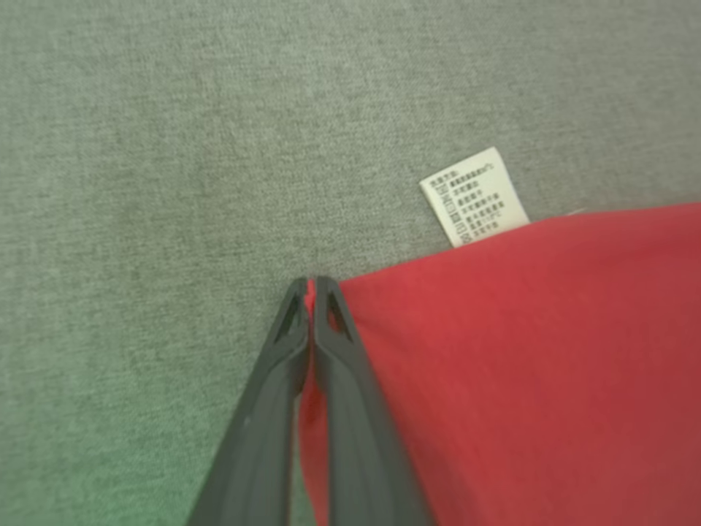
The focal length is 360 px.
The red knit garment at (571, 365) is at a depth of 10.4 cm.
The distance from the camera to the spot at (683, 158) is 13.1 cm.
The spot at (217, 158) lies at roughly 9.4 cm from the camera.
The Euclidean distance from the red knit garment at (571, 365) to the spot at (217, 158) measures 11.4 cm.
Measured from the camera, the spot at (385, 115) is 10.7 cm away.
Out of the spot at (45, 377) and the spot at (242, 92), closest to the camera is the spot at (45, 377).
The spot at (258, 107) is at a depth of 9.9 cm.
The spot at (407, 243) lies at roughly 10.3 cm from the camera.
